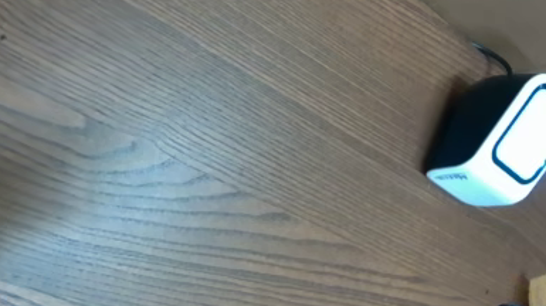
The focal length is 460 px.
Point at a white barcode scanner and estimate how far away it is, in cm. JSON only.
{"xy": [512, 118], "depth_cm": 41.1}
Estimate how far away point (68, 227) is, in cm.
31.9
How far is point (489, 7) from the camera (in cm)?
44.3
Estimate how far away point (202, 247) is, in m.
0.364
